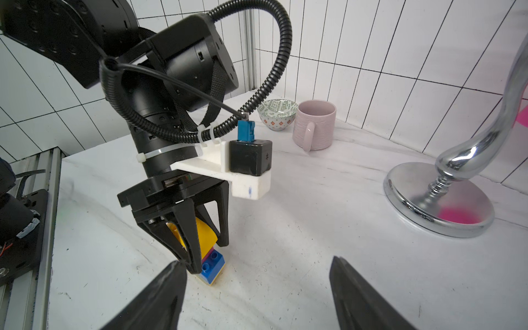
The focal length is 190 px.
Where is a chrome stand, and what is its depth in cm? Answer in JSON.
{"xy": [435, 196], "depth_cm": 31.6}
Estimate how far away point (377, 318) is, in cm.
6.0
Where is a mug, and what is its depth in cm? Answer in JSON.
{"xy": [314, 125], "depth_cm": 39.9}
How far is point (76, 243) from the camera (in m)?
0.317
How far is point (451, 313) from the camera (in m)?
0.222
